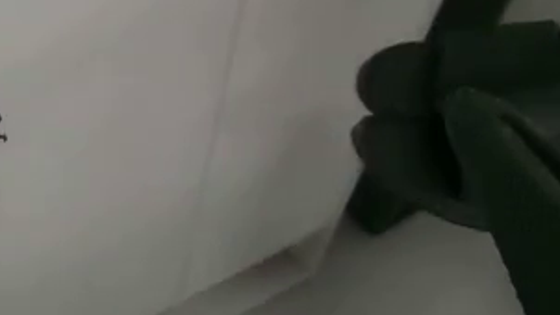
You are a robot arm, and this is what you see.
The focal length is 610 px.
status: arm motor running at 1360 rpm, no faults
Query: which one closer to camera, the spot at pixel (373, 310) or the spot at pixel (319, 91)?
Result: The spot at pixel (319, 91).
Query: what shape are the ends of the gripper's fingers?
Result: the ends of the fingers are rounded.
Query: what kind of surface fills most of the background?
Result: a plain, pale grey-white surface
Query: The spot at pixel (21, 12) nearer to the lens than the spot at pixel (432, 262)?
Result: Yes.
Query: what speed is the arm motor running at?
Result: the arm motor is running at 1360 rpm.
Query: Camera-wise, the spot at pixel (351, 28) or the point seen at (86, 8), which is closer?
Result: The point seen at (86, 8).
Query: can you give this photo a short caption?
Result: a dark gripper reaches in beside a pale, dimly lit panel.
